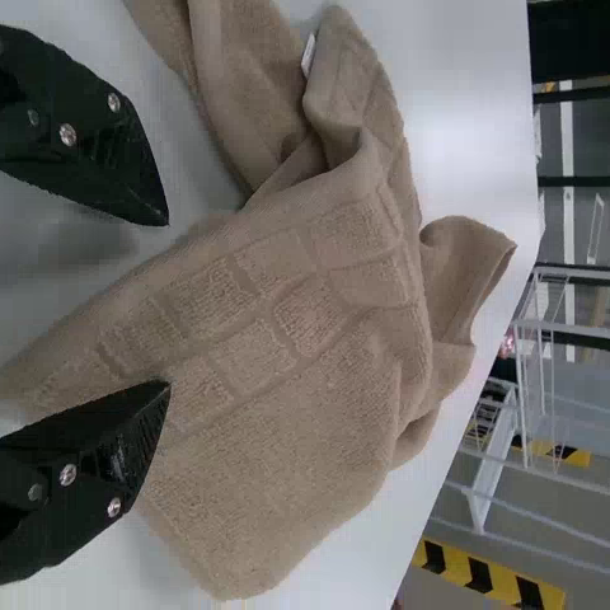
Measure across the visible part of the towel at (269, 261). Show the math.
Actual size ~ 28.2 cm
Edges: (165, 539), (357, 30)
Size in the image = sqrt((357 - 165)**2 + (539 - 30)**2) = 544 px
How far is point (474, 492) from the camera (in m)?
1.782
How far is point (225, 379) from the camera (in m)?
0.214
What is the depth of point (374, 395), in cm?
25.0
